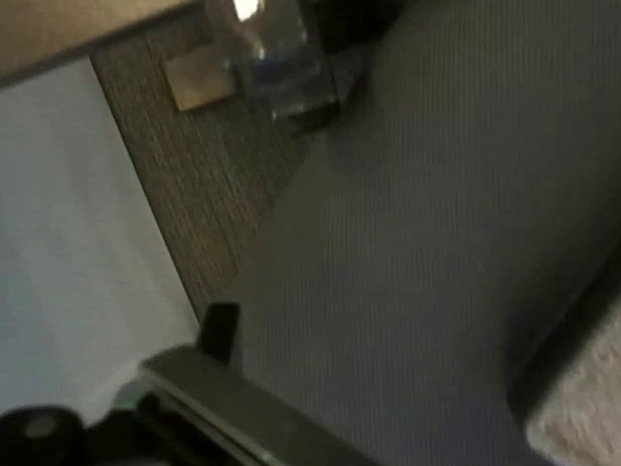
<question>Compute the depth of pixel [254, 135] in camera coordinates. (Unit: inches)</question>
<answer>about 44.4 in</answer>
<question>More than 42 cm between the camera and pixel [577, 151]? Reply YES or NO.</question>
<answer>NO</answer>
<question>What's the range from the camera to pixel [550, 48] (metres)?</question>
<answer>about 0.217 m</answer>
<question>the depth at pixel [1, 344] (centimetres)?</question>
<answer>about 59.5 cm</answer>
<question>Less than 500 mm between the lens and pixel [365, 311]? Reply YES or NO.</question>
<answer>YES</answer>
